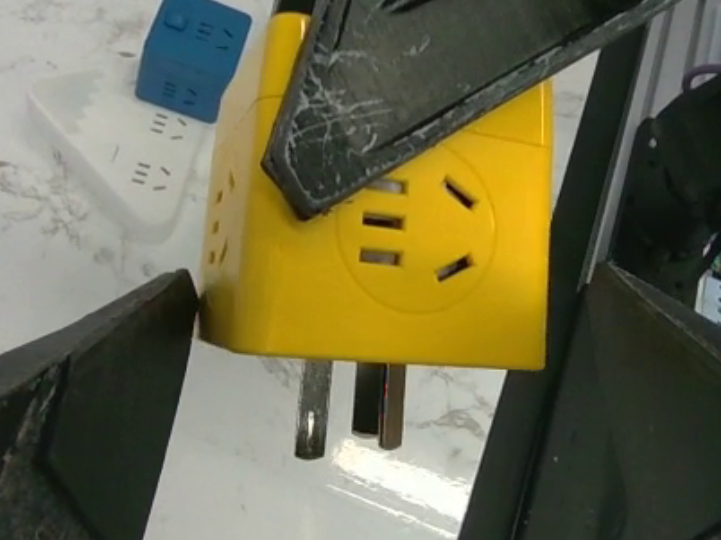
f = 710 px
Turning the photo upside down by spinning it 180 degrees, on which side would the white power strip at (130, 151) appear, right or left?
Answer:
Right
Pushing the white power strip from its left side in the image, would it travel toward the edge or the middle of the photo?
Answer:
The middle
